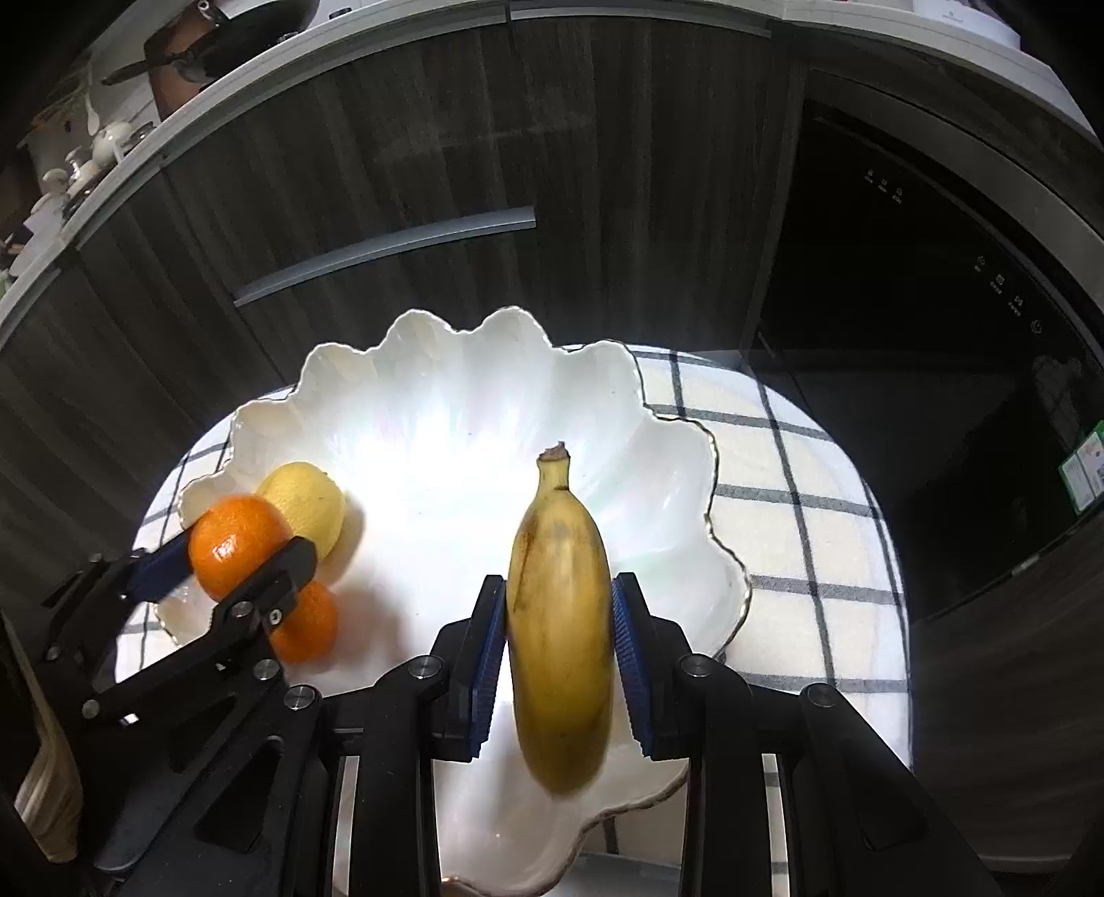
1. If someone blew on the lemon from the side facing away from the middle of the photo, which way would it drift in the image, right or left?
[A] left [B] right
[B]
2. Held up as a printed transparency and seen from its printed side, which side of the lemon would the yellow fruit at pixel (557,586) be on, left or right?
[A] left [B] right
[B]
